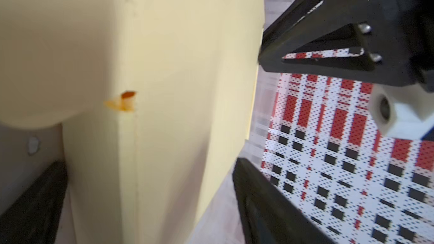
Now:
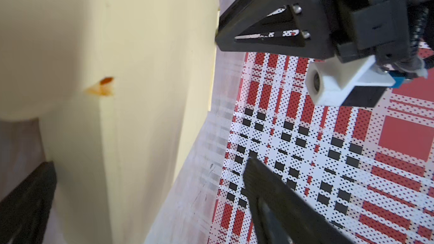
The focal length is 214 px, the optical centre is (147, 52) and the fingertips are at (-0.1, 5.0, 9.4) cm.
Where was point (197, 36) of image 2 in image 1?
[236, 54]
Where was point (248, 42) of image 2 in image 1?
[298, 63]
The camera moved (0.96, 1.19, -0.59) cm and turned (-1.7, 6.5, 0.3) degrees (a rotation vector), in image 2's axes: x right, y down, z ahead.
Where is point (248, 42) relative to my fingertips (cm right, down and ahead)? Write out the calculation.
Match in image 1: (298, 63)
Lens distortion: small
Corrected for the turn = (298, 63) rotated by (1.7, -6.5, -0.3) degrees = (264, 55)
Disparity in x = 264 − 248 = 16 px
Pixels from centre = 264 − 147 = 117 px
Depth = (focal length × move right − pixels from centre × move ahead) / disparity = (214 × 0.96 − 117 × (-0.59)) / 16 = (205.44 − (-69.03)) / 16 = 274.47 / 16 = 17.2 cm
Right of the camera = (x − centre x) × depth / focal length = (248 − 147) × 17.2 / 214 = 8.1 cm
Down from the camera = (y − centre y) × depth / focal length = (42 − 52) × 17.2 / 214 = -0.8 cm
From the fingertips = (right, down, depth) − fingertips = (8.1, -0.8, 17.2) − (-0.1, 5.0, 9.4) = (8.2, -5.8, 7.8) cm
Between the fingers? no
